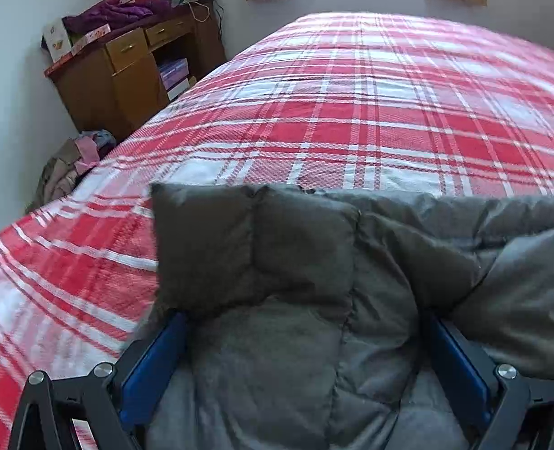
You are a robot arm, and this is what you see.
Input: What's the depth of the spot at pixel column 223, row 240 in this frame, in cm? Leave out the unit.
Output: 10
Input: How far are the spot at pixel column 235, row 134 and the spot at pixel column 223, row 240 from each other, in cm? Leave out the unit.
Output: 17
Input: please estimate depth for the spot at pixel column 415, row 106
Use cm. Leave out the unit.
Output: 23
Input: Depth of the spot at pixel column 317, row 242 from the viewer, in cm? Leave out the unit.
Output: 9
